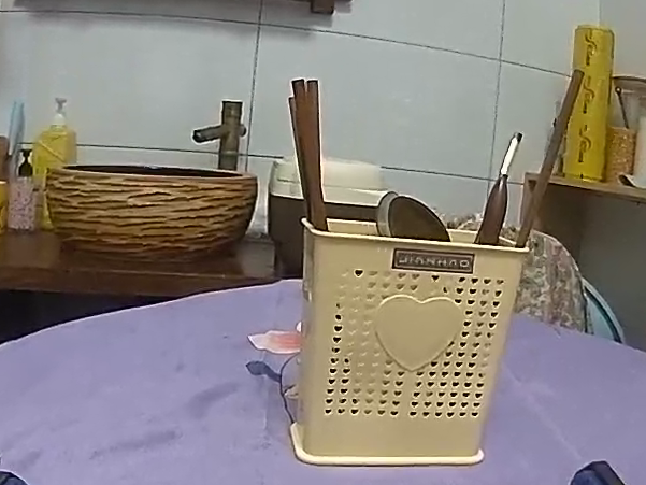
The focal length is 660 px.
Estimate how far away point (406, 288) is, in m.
0.400
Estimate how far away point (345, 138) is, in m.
1.465
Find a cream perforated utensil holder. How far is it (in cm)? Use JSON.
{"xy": [404, 327], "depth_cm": 40.6}
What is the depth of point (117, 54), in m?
1.328
